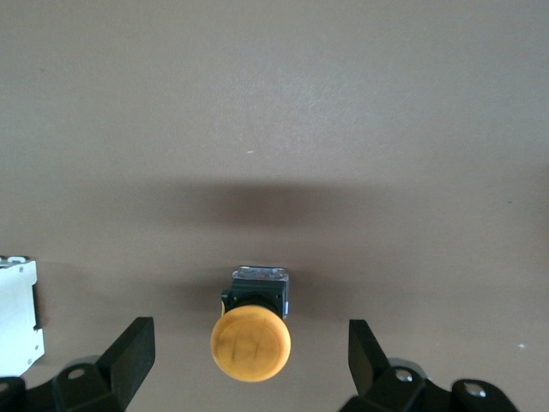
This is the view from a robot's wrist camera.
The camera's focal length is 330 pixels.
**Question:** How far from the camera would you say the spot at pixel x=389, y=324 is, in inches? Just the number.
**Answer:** 9.2

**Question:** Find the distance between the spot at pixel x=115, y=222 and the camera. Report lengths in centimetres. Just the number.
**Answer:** 22.8

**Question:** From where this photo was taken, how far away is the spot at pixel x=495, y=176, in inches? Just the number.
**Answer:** 8.6

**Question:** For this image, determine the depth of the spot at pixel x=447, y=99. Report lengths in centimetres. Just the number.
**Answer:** 21.3

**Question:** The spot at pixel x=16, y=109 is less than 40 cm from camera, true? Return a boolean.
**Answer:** True

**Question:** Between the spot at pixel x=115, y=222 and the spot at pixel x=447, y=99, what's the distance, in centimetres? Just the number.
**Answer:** 23.6

